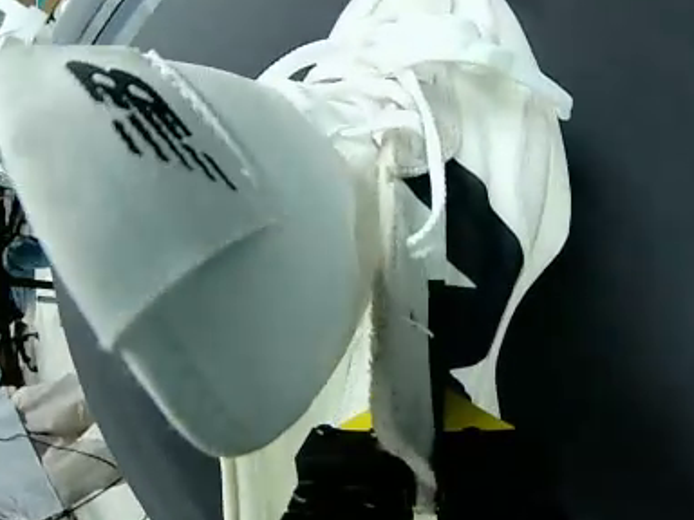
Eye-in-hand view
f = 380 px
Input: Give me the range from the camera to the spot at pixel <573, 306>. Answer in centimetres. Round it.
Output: 18 centimetres
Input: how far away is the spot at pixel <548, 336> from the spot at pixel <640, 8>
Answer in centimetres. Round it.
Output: 25 centimetres
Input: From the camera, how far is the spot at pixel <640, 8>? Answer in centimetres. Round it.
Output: 17 centimetres
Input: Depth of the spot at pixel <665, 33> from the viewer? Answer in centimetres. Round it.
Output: 16 centimetres
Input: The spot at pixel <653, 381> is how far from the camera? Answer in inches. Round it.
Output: 6 inches
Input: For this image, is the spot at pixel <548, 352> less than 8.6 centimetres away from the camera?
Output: nope
